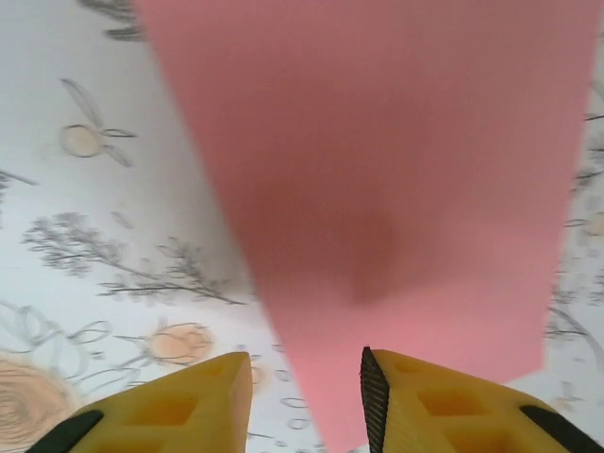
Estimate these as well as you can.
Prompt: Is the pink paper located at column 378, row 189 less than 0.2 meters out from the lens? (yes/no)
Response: yes

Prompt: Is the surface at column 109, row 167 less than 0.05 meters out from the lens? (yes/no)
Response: no

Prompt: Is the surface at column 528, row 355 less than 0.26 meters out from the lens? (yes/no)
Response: yes

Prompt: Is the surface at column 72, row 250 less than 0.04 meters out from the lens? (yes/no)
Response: no

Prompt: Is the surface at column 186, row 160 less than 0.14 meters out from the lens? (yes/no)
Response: yes

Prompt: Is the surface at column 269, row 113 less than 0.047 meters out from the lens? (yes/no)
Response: no

